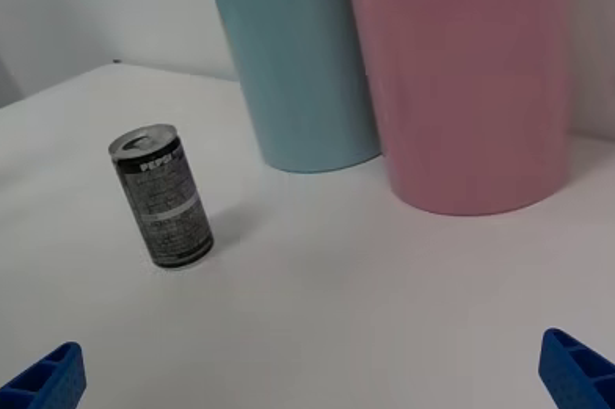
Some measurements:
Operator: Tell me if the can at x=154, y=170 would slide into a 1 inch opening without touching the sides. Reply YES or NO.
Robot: NO
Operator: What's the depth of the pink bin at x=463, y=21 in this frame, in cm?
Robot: ~39.1 centimetres
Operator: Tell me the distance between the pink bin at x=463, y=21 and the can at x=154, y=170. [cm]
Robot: ~23.4 centimetres
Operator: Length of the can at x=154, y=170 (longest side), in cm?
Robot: ~11.0 centimetres
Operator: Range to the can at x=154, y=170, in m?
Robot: ~0.442 metres
